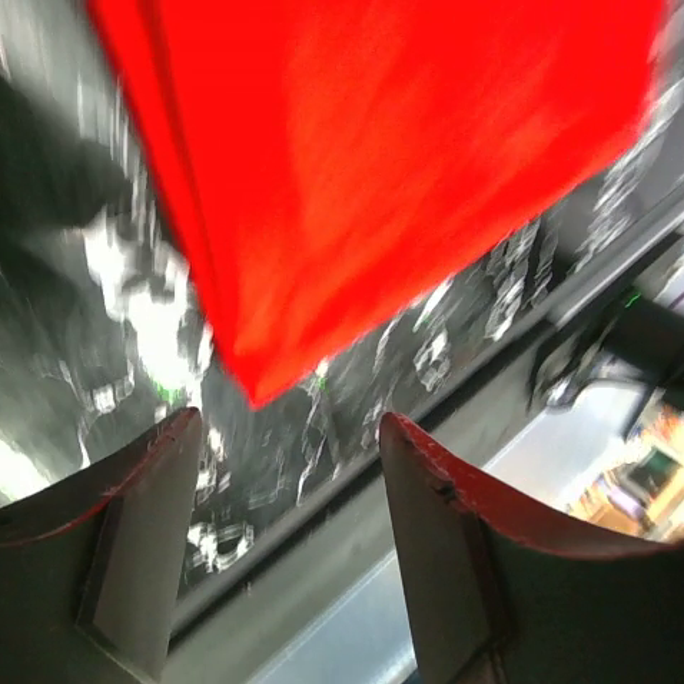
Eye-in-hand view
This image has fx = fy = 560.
left or right of the jaws: the red cloth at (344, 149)
Options: left | right
-> right
How far ahead of your fingertips is the red cloth, counting only the way the gripper faces?
Options: 8cm | 12cm
-> 8cm
